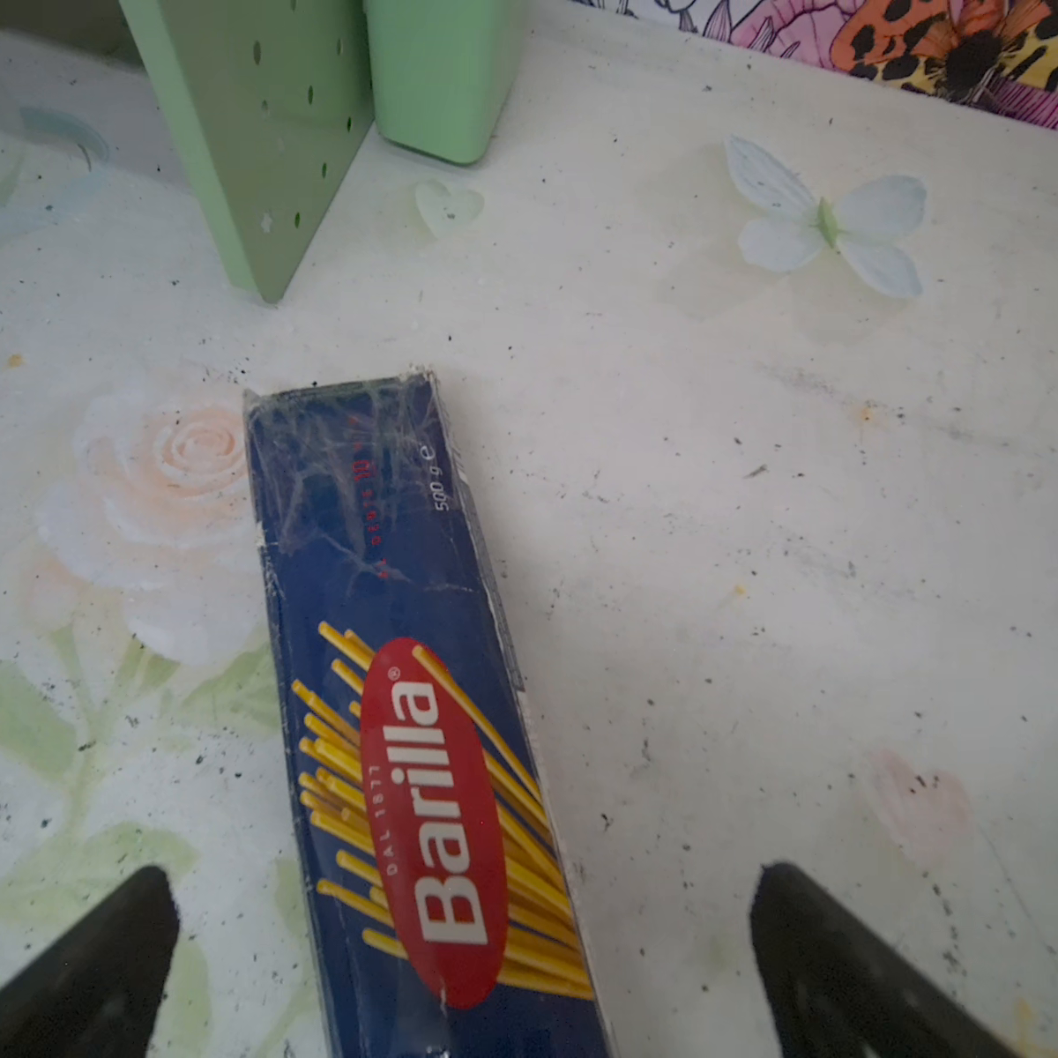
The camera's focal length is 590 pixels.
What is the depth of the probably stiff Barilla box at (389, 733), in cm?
16.5
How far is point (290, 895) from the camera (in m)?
0.182
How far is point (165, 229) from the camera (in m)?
0.268
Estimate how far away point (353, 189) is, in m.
0.283
